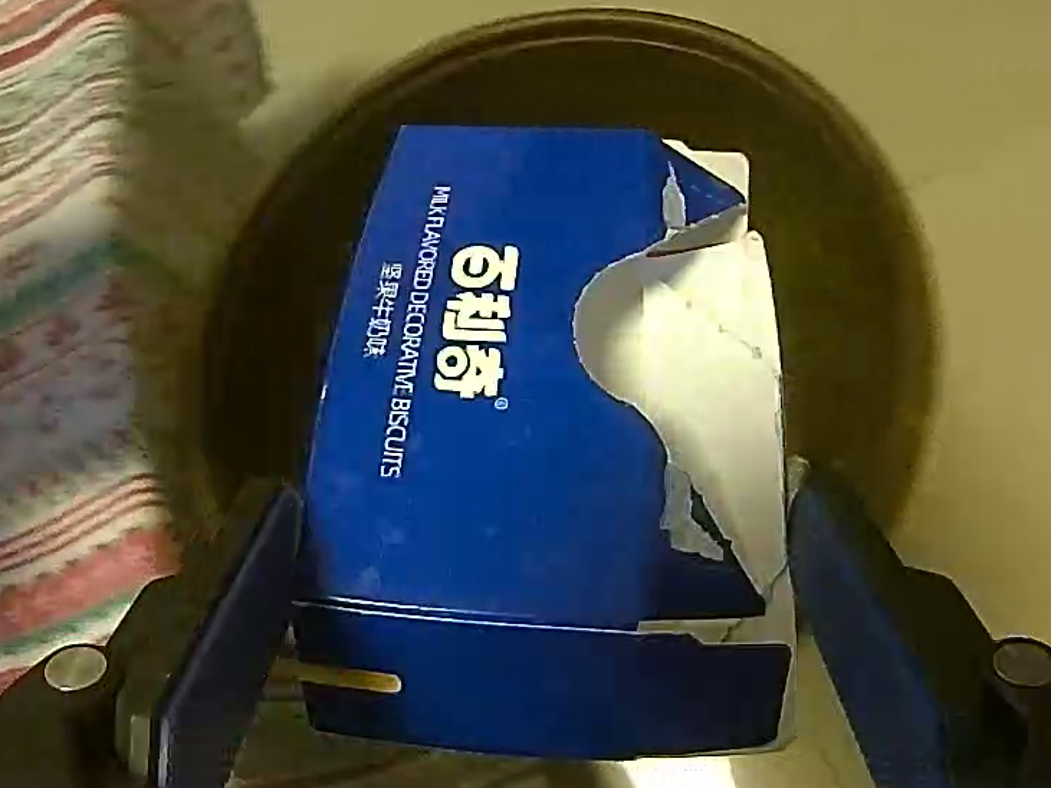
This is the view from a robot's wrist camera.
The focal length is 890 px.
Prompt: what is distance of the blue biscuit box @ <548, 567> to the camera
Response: 10.6 cm

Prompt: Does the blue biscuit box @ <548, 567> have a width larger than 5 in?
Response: nope

